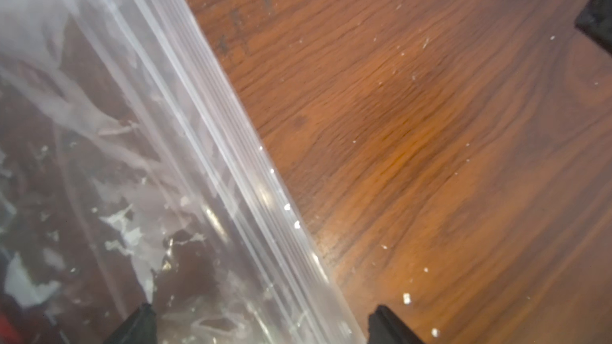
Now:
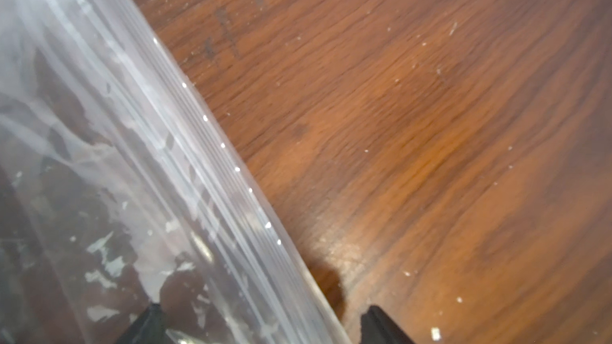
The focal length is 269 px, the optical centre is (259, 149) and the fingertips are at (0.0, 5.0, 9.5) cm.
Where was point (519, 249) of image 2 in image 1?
[472, 228]
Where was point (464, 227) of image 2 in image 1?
[431, 209]
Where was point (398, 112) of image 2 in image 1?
[381, 110]
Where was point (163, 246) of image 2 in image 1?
[179, 219]
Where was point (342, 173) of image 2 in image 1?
[334, 159]
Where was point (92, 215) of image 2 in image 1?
[113, 188]
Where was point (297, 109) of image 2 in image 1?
[297, 103]
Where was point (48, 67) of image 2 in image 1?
[81, 37]
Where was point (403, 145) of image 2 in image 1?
[384, 138]
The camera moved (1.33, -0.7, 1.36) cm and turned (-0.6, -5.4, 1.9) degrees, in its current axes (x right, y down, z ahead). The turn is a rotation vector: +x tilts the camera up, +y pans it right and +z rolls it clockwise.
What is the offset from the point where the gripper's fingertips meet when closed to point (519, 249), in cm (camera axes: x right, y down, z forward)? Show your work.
In image 1: (472, 228)
Lens distortion: small
Without the rotation = (472, 228) rotated by (0.6, 5.4, -1.9) degrees = (519, 223)
Disparity in y = 223 - 249 = -26 px
Pixels from centre = 223 - 149 = 74 px
Depth = (focal length * move down - pixels from centre * move ahead) / disparity = (269 * (-0.7) - 74 * 1.36) / (-26) = (-188.3 - 100.64) / (-26) = -288.94 / (-26) = 11.1 cm
Right of the camera ≈ 10.8 cm
Down from the camera ≈ 3.9 cm
From the fingertips = (right, down, depth) - fingertips = (10.8, 3.9, 11.1) - (0.0, 5.0, 9.5) = (10.8, -1.1, 1.6) cm
Between the fingers? no
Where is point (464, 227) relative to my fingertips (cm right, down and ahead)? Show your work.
In image 1: (431, 209)
Lens distortion: small
Without the rotation = (431, 209) rotated by (0.6, 5.4, -1.9) degrees = (471, 204)
Disparity in y = 204 - 227 = -23 px
Pixels from centre = 204 - 149 = 55 px
Depth = (focal length * move down - pixels from centre * move ahead) / disparity = (269 * (-0.7) - 55 * 1.36) / (-23) = (-188.3 - 74.8) / (-23) = -263.1 / (-23) = 11.4 cm
Right of the camera ≈ 8.7 cm
Down from the camera ≈ 3.1 cm
From the fingertips = (right, down, depth) - fingertips = (8.7, 3.1, 11.4) - (0.0, 5.0, 9.5) = (8.7, -1.9, 1.9) cm
Between the fingers? no
